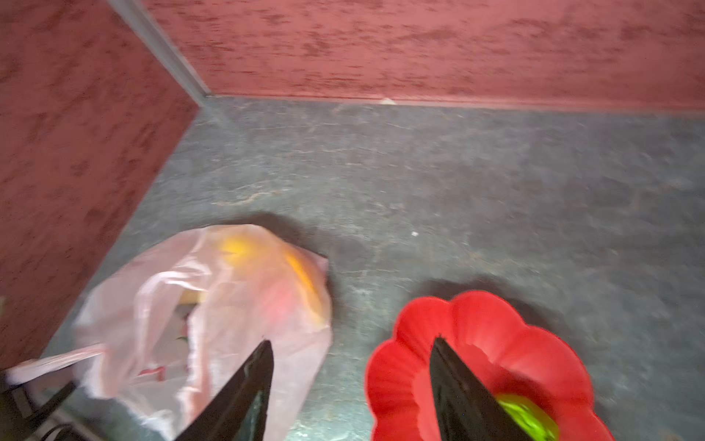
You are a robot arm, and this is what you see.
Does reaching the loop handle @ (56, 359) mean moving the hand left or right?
left
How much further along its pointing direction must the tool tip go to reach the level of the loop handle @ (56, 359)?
9.7 cm
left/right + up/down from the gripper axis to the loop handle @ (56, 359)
28.3 cm to the left; 14.0 cm down
